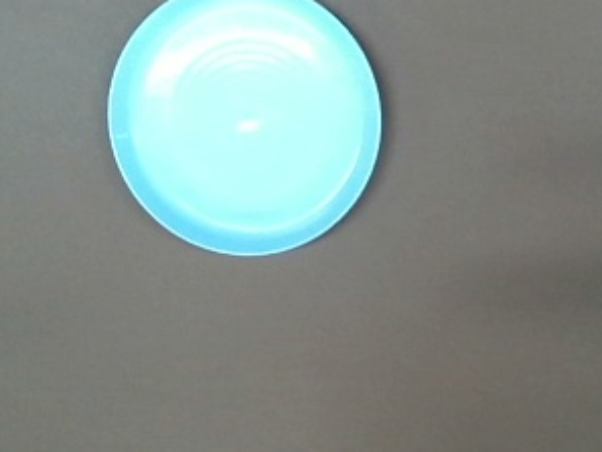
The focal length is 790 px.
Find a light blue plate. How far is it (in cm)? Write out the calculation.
Location: (246, 110)
Opposite edges: (108, 117), (380, 117)
Size in pixels = 380 - 108 = 272 px
Actual size: about 18.5 cm
Depth = focal length * actual size / size in pixels = 790 * 18.5 / 272 = 53.7 cm
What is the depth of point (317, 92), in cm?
53.9
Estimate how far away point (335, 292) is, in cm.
57.2
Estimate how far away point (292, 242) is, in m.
0.551
